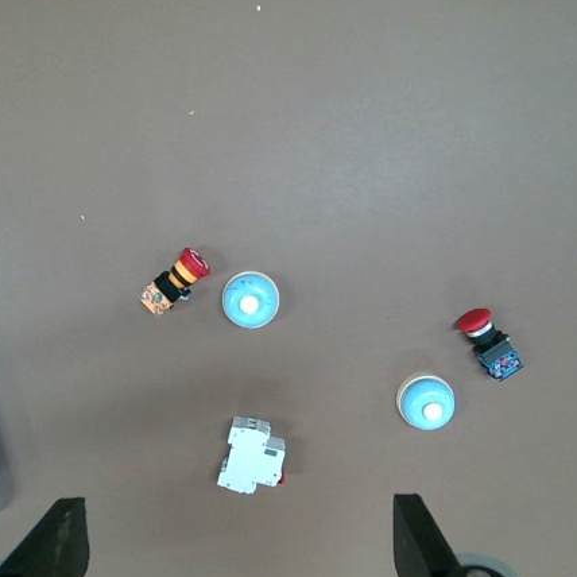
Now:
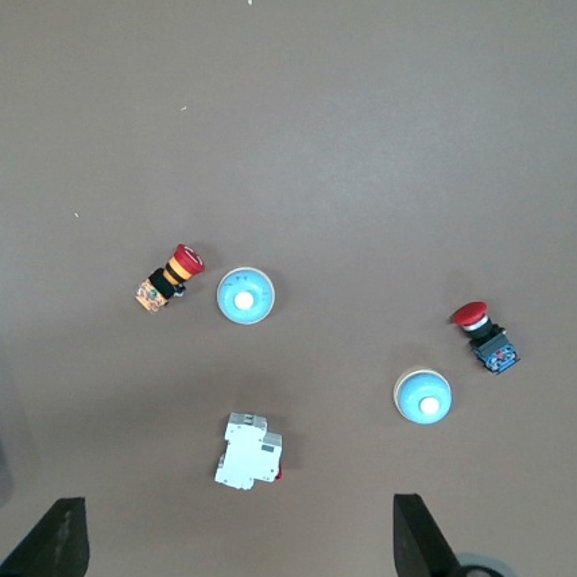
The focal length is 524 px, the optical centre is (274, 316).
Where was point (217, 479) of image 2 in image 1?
[220, 483]
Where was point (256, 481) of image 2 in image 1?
[259, 486]
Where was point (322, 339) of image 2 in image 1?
[327, 343]
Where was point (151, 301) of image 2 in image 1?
[156, 304]
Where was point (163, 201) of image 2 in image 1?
[170, 204]
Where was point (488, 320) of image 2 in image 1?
[492, 326]
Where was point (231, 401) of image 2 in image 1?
[234, 404]
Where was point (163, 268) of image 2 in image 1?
[169, 272]
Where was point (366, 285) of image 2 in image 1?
[370, 290]
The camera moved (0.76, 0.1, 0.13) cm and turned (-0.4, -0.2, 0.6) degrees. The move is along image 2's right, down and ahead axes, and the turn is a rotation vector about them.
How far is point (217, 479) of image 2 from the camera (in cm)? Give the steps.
Same point in image 1: (220, 483)
Lens distortion: small
With the camera's turn undone = (220, 483) rotated by (0.4, 0.2, -0.6) degrees = (224, 479)
Disparity in x = 224 - 217 = 7 px, too small to triangulate
Estimated depth ≈ 59.5 cm
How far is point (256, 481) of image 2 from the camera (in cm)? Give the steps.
Same point in image 1: (259, 486)
Lens distortion: small
With the camera's turn undone = (259, 486) rotated by (0.4, 0.2, -0.6) degrees = (263, 482)
Disparity in x = 263 - 256 = 7 px, too small to triangulate
Estimated depth ≈ 63.0 cm
